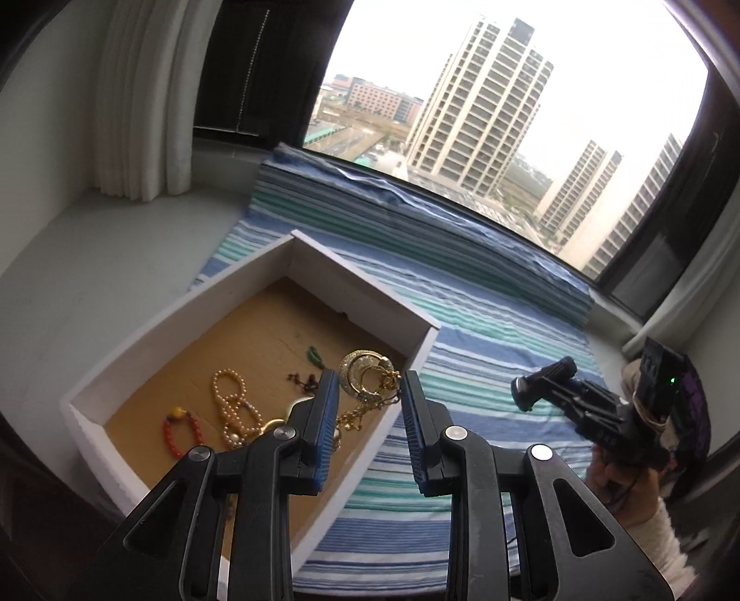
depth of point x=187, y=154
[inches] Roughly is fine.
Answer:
Approximately 22 inches
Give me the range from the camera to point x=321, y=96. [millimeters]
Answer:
Approximately 638 millimeters
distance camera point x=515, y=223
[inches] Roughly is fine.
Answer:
Approximately 34 inches
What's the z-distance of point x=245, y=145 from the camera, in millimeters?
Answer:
Approximately 685 millimeters
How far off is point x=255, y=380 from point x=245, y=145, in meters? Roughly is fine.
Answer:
Approximately 0.68 meters
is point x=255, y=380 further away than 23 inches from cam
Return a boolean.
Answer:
False
